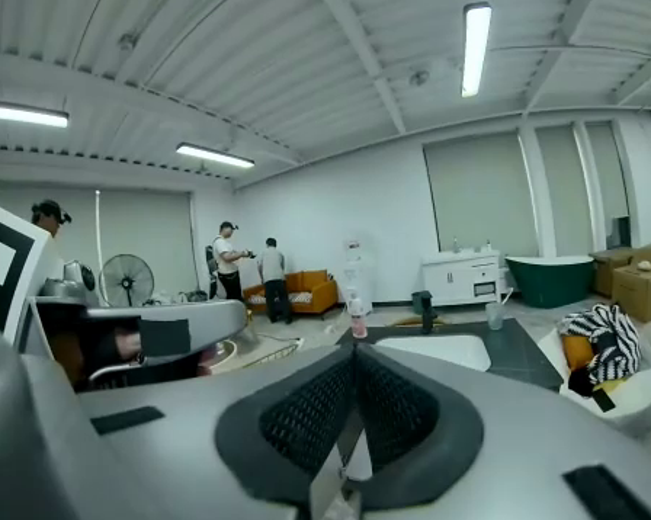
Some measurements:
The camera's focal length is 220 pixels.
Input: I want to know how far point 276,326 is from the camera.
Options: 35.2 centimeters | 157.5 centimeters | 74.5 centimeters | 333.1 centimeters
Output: 333.1 centimeters
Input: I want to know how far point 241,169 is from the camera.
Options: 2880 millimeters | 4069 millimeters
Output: 4069 millimeters
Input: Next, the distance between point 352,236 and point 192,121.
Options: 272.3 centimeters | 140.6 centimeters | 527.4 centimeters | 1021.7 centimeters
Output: 272.3 centimeters
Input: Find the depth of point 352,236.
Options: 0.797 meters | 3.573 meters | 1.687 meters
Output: 3.573 meters
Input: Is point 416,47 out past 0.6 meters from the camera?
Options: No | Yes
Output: Yes
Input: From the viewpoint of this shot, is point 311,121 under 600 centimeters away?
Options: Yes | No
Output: Yes
